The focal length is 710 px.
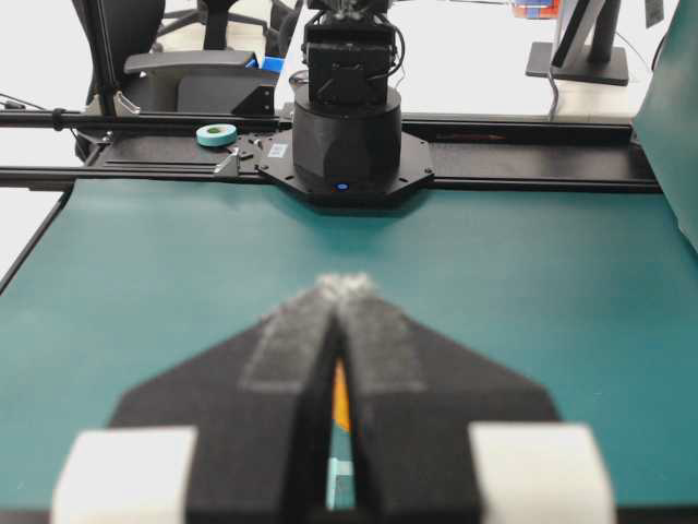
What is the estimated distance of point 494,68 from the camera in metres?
1.227

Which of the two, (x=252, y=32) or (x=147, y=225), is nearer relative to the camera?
(x=147, y=225)

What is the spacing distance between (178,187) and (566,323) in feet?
1.451

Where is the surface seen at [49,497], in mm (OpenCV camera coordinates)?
(-188, 143, 450)

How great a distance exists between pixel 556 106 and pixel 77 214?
2.341ft

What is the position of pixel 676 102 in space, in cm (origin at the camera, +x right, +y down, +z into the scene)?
(35.4, -18.1, 75.6)

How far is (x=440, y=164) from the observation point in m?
0.863

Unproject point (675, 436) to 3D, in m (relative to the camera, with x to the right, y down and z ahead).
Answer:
(0.240, 0.119, 0.513)

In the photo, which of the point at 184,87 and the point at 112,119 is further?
the point at 184,87

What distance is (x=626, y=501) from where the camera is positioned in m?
0.464

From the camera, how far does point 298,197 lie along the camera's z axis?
786 millimetres

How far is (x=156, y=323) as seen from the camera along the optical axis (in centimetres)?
59.9

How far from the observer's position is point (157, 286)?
641 mm

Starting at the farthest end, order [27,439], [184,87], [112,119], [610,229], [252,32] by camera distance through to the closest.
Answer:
[252,32] → [184,87] → [112,119] → [610,229] → [27,439]

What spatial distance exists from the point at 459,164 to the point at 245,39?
6.046ft

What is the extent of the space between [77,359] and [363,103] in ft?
1.226

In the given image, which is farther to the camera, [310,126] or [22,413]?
[310,126]

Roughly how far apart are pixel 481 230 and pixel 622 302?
6.38 inches

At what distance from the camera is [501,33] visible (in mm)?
1423

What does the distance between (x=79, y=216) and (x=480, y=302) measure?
0.418 metres

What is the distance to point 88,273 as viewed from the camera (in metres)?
0.653

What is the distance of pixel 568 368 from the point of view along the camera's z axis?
573 millimetres

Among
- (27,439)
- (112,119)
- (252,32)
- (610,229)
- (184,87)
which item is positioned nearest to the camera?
(27,439)
